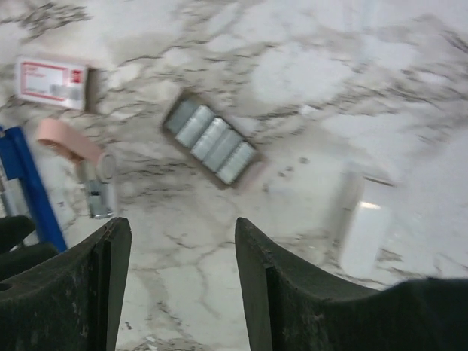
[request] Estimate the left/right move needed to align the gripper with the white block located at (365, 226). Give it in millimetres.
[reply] 116 millimeters right
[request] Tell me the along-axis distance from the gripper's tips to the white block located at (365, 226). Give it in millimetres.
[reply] 31 millimeters
